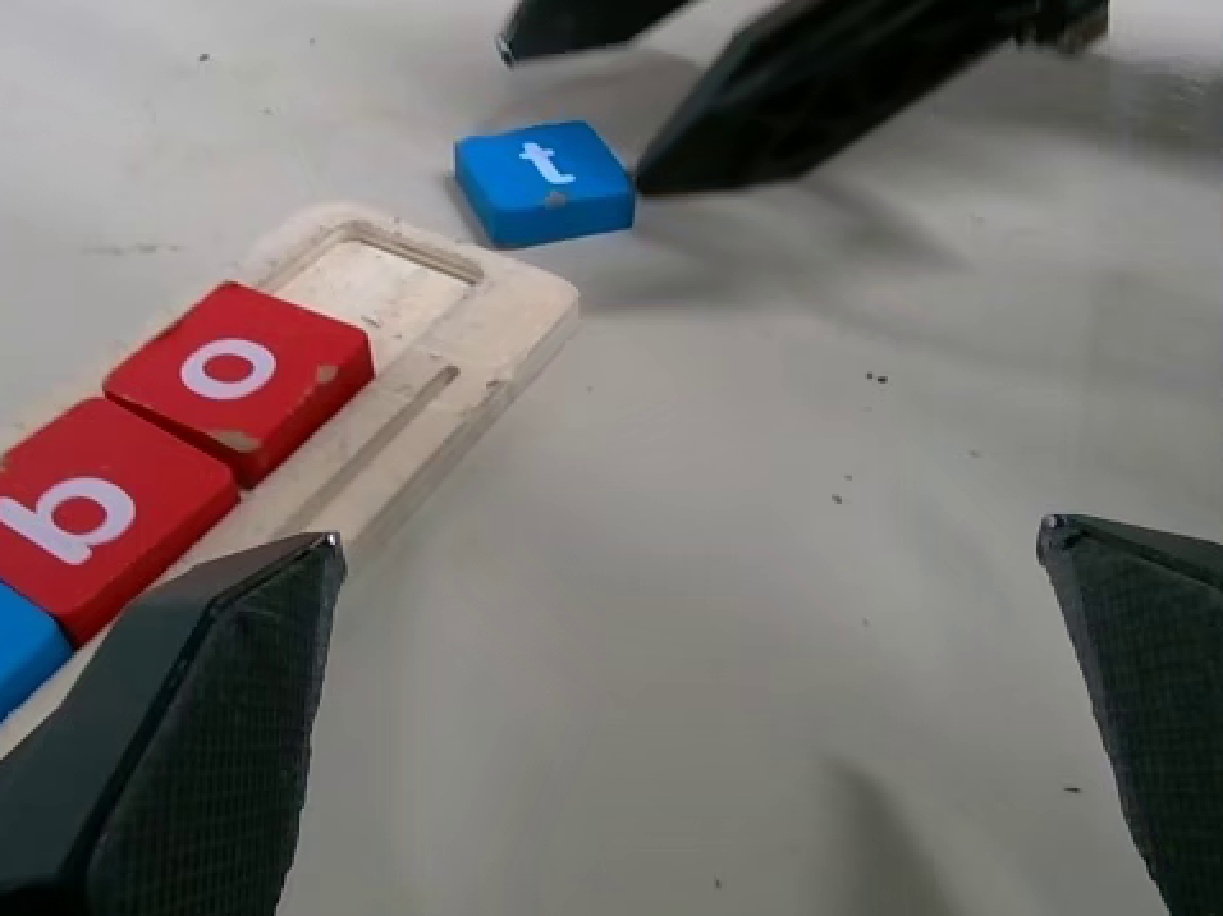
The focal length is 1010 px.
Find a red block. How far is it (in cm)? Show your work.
Position in the image: (98, 502)
Edges: (2, 580), (159, 430)
Size in pixels = sqrt((159 - 2)^2 + (580 - 430)^2) = 217 px
True size ≈ 3.0 cm
Depth = focal length * true size / size in pixels = 1010 * 3.0 / 217 = 14.0 cm
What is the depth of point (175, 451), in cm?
14.7
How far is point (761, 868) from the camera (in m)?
0.12
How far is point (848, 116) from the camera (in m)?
0.19
